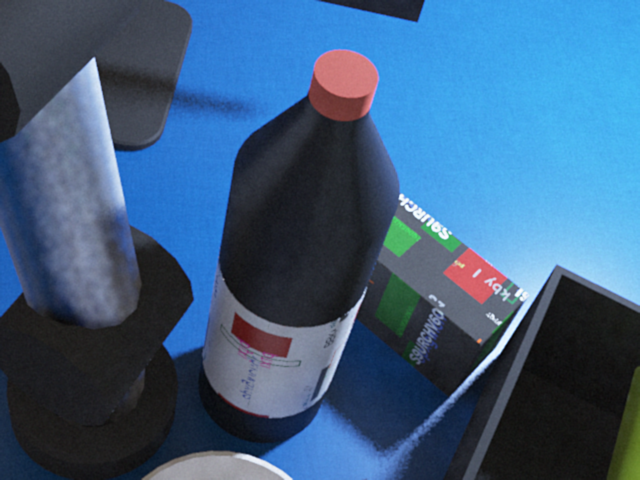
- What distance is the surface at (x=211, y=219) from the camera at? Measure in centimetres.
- 80.2 cm
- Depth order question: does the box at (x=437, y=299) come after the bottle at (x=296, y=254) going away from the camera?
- Yes
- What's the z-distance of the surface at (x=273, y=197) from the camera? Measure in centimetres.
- 51.0 cm
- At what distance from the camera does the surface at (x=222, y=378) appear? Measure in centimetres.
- 65.5 cm
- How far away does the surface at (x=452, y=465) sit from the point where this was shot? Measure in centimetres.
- 69.1 cm
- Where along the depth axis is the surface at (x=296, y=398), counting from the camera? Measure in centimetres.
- 65.5 cm
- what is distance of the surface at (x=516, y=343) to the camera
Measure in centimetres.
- 67.7 cm
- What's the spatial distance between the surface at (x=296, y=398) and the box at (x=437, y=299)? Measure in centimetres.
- 12.0 cm
